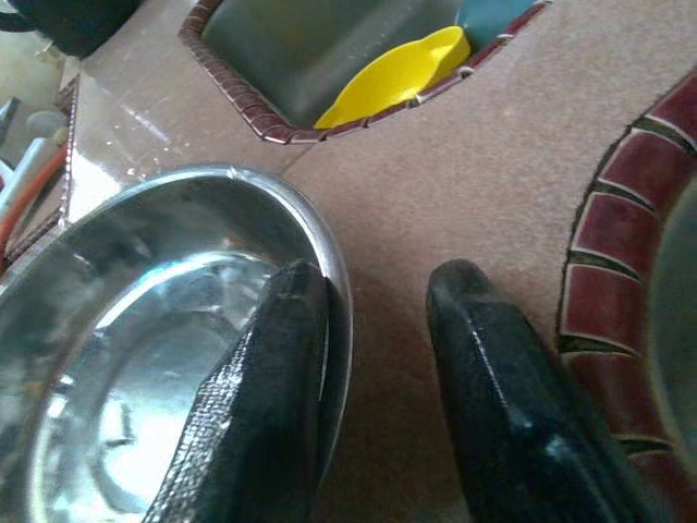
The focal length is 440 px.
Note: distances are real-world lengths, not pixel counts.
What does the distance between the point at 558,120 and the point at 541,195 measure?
0.025m

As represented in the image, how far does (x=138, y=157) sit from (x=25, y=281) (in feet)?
0.524

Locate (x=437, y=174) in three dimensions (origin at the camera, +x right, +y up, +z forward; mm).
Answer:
(27, 24, 132)

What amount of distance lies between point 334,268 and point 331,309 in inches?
0.49

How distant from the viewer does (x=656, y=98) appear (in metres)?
0.106

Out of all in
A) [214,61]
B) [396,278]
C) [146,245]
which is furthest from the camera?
[214,61]

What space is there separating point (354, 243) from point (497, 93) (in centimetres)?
6.4

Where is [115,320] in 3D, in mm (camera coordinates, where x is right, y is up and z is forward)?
(-92, -26, 175)

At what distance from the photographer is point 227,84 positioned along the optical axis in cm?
28.3

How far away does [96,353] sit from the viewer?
0.170 m

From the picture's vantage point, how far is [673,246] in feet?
0.337

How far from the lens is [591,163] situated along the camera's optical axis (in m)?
0.106

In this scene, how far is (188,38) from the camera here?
40.4cm

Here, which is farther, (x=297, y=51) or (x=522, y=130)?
(x=297, y=51)

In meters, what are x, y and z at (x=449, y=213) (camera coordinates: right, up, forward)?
(0.028, 0.012, 0.122)

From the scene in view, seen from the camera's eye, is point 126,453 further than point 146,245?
No

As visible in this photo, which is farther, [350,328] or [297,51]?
[297,51]

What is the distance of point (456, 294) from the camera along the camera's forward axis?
0.085 m

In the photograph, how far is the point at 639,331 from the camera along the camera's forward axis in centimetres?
9.1

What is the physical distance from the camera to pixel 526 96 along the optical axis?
5.06 inches

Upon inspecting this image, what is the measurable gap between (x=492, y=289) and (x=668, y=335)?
43 mm

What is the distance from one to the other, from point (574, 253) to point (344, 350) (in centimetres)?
5.5

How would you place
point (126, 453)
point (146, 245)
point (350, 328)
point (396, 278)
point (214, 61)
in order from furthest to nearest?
1. point (214, 61)
2. point (146, 245)
3. point (126, 453)
4. point (396, 278)
5. point (350, 328)
